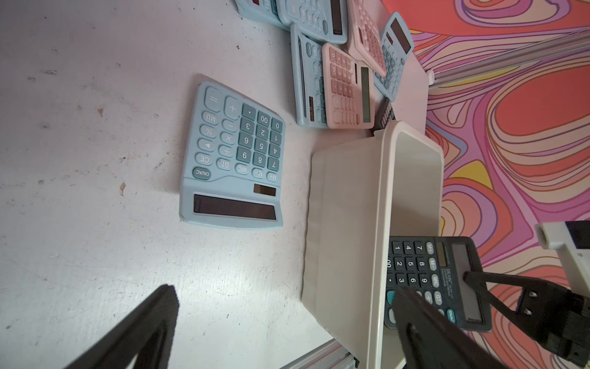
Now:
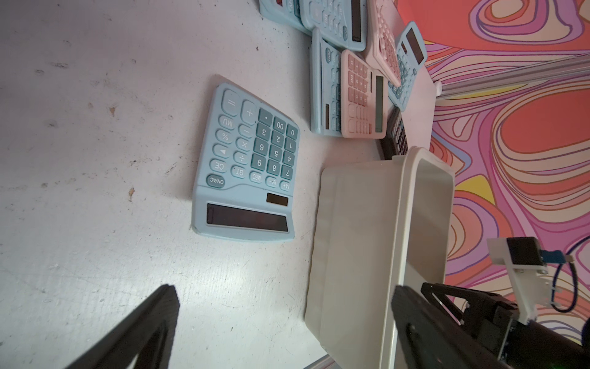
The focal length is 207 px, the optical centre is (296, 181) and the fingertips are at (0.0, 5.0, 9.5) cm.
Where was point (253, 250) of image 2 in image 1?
[245, 240]
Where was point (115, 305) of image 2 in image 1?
[113, 292]
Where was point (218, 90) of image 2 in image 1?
[200, 88]
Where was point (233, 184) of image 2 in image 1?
[219, 176]
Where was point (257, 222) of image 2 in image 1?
[245, 211]
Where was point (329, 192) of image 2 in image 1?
[318, 175]
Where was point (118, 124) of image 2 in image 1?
[106, 124]
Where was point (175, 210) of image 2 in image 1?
[165, 203]
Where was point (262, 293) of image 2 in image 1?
[256, 281]
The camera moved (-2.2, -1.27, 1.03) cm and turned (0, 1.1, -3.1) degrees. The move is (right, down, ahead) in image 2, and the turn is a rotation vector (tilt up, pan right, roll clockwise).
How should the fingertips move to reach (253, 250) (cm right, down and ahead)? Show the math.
Match in image 1: (245, 240)
Lens distortion: small
Without the rotation = (245, 240) rotated by (0, -1.1, 3.1) degrees = (238, 237)
Shift in x = 238 − 253 = -15 px
Pixels from centre = 238 − 296 = -58 px
Depth = (focal length × move right − pixels from centre × move ahead) ÷ shift = (207 × (-2.2) − (-58) × 1.03) ÷ (-15) = (-455.4 − (-59.74)) ÷ (-15) = -395.66 ÷ (-15) = 26.4 cm
Right of the camera ≈ -5.4 cm
Down from the camera ≈ 8.2 cm
Offset = (right, down, depth) − fingertips = (-5.4, 8.2, 26.4) − (0.0, 5.0, 9.5) = (-5.4, 3.2, 16.9) cm
If I closed now, would that point be between the fingertips? no
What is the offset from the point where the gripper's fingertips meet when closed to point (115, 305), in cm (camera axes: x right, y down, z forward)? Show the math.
Match in image 1: (113, 292)
Lens distortion: small
Without the rotation = (113, 292) rotated by (0, -1.1, 3.1) degrees = (100, 284)
Shift in y = 284 − 305 = -21 px
Pixels from centre = 284 − 181 = 103 px
Depth = (focal length × move down − pixels from centre × move ahead) ÷ shift = (207 × (-1.27) − 103 × 1.03) ÷ (-21) = (-262.89 − 106.09) ÷ (-21) = -368.98 ÷ (-21) = 17.6 cm
Right of the camera ≈ -15.4 cm
Down from the camera ≈ 9.9 cm
Offset = (right, down, depth) − fingertips = (-15.4, 9.9, 17.6) − (0.0, 5.0, 9.5) = (-15.4, 4.9, 8.1) cm
If I closed now, would that point be between the fingertips? no
